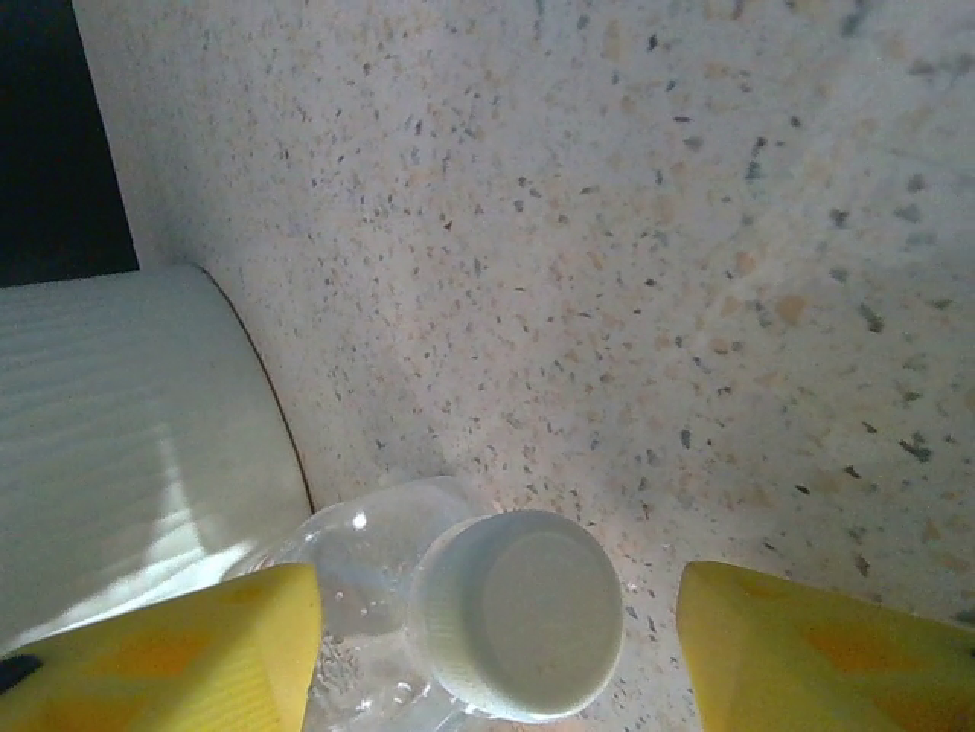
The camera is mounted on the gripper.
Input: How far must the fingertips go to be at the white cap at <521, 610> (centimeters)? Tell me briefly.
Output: The distance separating the white cap at <521, 610> from the fingertips is 0.5 centimeters.
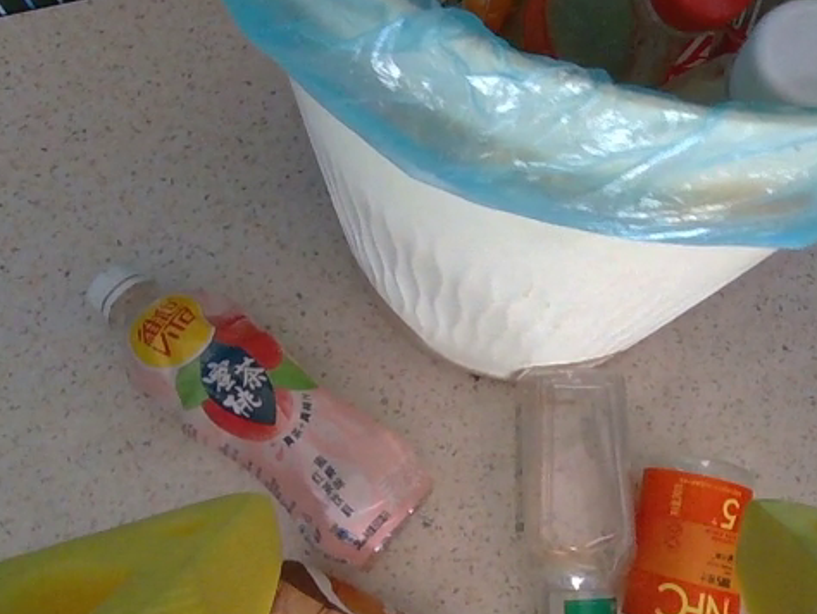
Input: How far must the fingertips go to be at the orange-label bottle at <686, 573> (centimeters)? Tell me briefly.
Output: The distance separating the orange-label bottle at <686, 573> from the fingertips is 27.1 centimeters.
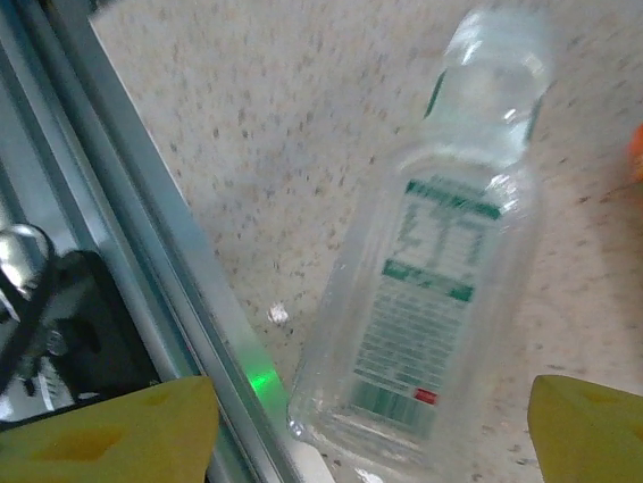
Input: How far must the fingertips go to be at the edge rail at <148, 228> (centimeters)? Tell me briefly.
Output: The distance separating the edge rail at <148, 228> from the fingertips is 18.3 centimeters.
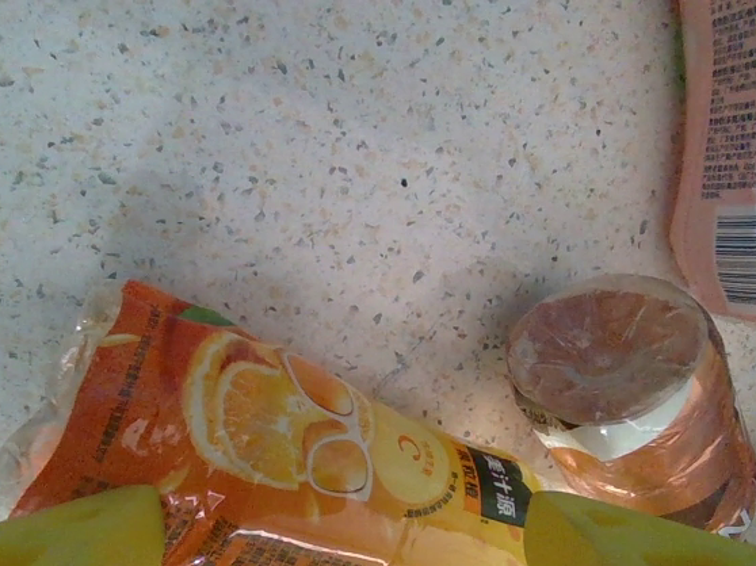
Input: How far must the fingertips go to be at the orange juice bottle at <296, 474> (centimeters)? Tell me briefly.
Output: The distance separating the orange juice bottle at <296, 474> from the fingertips is 1.5 centimeters.
